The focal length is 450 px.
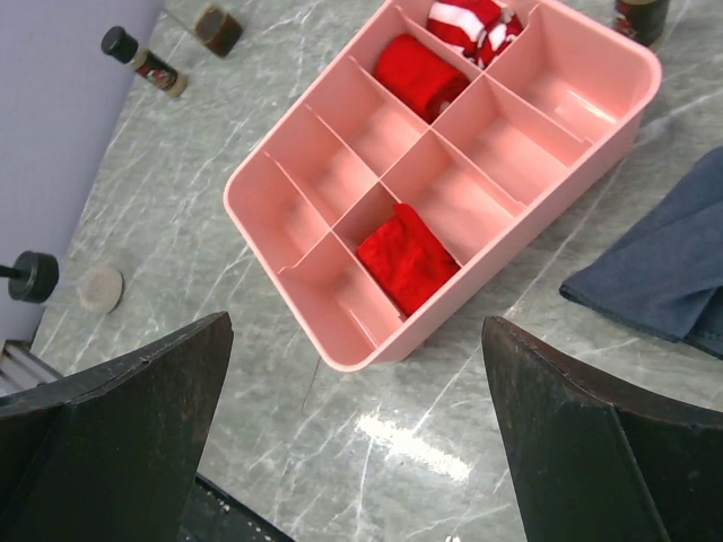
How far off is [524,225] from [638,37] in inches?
7.39

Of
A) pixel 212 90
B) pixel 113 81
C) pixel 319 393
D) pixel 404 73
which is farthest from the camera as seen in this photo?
pixel 113 81

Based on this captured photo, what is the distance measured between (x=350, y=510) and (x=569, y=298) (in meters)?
0.261

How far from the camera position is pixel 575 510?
8.0 cm

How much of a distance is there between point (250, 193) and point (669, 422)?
43.1 cm

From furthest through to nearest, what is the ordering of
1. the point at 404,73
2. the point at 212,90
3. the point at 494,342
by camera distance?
1. the point at 212,90
2. the point at 404,73
3. the point at 494,342

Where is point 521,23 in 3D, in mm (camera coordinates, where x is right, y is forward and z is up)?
(125, 363, 203)

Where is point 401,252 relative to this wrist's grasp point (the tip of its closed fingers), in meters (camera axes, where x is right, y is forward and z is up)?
(0.030, 0.206, 0.032)

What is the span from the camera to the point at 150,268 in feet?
1.922

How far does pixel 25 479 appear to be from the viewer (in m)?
0.063

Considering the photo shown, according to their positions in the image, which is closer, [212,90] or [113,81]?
[212,90]

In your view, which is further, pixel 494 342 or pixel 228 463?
pixel 228 463

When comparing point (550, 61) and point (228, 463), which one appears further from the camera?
point (228, 463)

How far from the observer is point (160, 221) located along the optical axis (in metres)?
0.597

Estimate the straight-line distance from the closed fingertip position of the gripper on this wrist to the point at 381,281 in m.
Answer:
0.206

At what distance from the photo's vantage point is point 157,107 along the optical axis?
0.662 meters

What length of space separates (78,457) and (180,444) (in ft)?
0.129

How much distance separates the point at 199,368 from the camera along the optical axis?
0.123 m

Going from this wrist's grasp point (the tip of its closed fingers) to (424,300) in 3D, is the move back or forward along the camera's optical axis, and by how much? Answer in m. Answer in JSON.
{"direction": "forward", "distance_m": 0.185}

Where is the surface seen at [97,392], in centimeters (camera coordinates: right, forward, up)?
(-5.0, 8.1, -2.3)

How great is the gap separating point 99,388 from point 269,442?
1.289 ft

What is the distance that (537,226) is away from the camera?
34.1 cm

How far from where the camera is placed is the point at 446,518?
352 mm

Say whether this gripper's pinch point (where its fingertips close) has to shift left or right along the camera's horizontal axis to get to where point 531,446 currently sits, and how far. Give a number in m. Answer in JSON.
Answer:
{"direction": "right", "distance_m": 0.042}

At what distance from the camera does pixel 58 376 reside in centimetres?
62.4

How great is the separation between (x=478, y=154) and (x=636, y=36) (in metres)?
0.148

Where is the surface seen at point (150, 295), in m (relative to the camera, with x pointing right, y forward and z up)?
(-0.285, 0.574, -0.034)
